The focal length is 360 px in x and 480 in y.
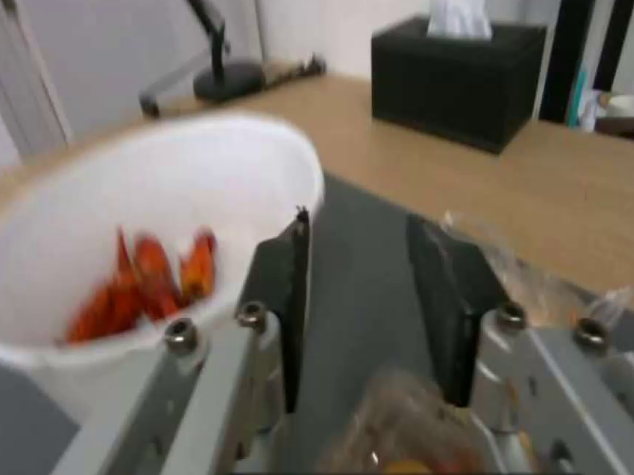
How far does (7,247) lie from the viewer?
0.247 m

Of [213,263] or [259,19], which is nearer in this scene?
[213,263]

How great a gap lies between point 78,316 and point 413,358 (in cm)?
25.2

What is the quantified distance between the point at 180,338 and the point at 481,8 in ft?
2.063

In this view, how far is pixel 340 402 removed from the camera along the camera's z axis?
0.754 ft

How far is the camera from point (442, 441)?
202mm

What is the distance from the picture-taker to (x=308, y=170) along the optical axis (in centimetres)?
27.5

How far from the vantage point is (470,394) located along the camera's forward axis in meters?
0.091

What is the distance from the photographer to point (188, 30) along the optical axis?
2.942 ft

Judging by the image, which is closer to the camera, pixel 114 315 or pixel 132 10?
pixel 114 315

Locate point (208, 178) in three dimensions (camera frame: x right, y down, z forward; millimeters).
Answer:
(-108, -45, 363)

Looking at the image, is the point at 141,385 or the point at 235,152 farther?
the point at 235,152

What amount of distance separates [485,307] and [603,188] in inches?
15.61

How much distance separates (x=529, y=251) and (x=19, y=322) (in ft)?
1.300

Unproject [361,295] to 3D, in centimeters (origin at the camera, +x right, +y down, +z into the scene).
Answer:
(3.8, 3.7, 30.3)

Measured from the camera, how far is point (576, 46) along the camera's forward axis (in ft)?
1.812

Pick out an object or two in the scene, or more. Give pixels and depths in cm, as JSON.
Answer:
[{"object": "beige plastic-wrapped ball", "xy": [404, 424], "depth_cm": 21.3}]

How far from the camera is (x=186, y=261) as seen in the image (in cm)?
31.4
